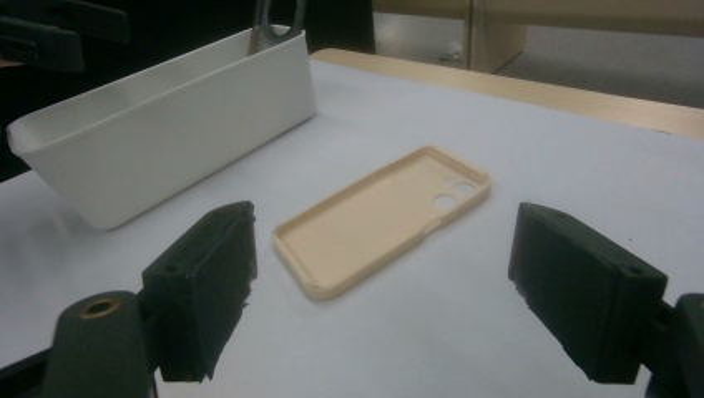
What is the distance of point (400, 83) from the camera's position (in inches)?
18.45

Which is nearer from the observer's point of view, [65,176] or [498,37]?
[65,176]

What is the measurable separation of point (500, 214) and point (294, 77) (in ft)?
0.829

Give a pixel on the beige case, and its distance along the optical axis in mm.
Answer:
(382, 216), 286 mm

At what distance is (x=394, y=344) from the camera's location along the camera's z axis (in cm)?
20.8

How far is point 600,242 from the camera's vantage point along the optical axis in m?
0.075

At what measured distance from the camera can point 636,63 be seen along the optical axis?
177.6 cm

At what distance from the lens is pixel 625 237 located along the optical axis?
235mm

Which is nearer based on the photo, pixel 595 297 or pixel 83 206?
pixel 595 297

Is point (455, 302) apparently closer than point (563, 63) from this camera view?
Yes

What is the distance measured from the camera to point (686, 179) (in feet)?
0.865

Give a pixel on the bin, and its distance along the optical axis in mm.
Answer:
(165, 141), 323 mm

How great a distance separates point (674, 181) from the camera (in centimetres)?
26.5

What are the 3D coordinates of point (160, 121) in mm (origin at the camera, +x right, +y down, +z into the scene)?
(-166, -67, 313)

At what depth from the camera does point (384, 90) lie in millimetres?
459

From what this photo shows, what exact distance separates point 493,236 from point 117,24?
0.367 m

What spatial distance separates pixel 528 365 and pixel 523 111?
0.887 feet

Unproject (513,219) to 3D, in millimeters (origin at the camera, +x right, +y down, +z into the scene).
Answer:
(119, 15, 264)

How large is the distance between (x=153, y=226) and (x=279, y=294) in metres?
0.157
